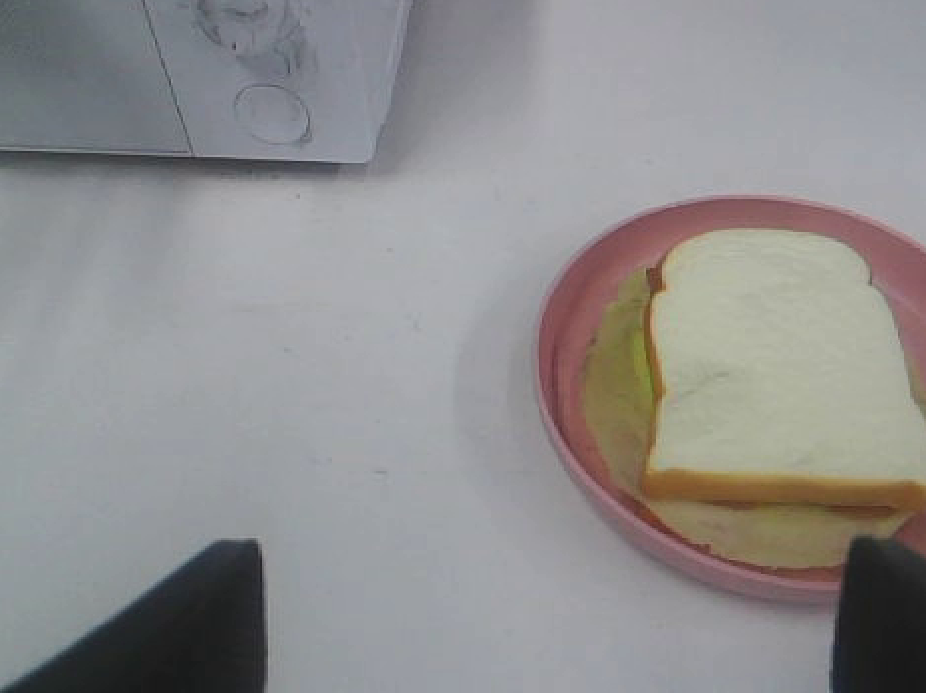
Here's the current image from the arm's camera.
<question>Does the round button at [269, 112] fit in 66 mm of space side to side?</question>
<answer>yes</answer>
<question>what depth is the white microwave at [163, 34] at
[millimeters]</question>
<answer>Depth: 461 mm.</answer>
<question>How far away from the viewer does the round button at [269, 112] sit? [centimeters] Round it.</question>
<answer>About 49 cm from the camera.</answer>
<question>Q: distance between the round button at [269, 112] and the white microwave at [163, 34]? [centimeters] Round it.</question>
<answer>I get 6 cm.</answer>
